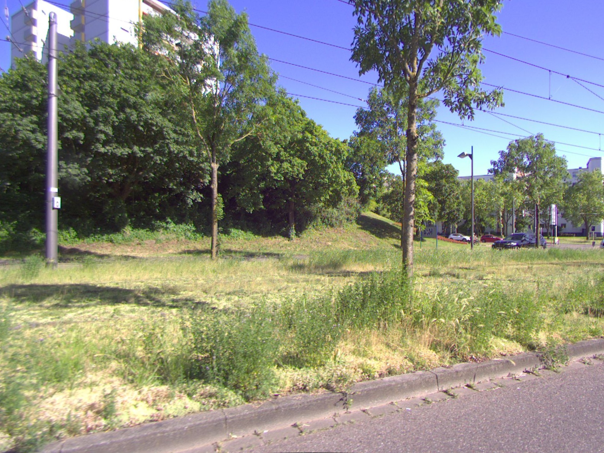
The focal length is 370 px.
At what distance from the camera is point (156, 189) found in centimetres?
3127

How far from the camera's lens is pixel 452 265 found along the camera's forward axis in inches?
544

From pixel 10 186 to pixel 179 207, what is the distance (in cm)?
1094

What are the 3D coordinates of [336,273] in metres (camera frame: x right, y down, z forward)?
(1.03, 1.34, 10.91)

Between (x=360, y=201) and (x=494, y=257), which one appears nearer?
(x=494, y=257)

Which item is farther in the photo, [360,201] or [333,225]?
[360,201]

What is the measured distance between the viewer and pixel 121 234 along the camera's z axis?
979 inches

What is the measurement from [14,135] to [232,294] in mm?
21559

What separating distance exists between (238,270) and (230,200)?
2277 centimetres

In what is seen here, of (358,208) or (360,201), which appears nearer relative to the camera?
(358,208)

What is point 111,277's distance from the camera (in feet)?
33.2

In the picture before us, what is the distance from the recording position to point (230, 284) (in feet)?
28.1

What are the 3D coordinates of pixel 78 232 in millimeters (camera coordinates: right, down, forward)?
(-13830, 374, 23548)

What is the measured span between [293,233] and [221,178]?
8.59 meters

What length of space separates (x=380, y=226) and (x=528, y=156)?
1754 cm

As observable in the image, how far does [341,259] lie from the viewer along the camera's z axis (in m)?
13.8

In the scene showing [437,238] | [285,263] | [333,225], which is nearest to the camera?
[285,263]

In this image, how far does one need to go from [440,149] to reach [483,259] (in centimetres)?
649

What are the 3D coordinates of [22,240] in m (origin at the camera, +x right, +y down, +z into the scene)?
(-16.04, 0.79, 21.93)

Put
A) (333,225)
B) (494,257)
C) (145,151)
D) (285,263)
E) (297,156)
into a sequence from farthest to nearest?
1. (333,225)
2. (297,156)
3. (145,151)
4. (494,257)
5. (285,263)

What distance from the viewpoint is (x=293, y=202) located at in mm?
30577

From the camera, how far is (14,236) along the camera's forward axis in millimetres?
21566

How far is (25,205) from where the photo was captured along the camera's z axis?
25271 millimetres
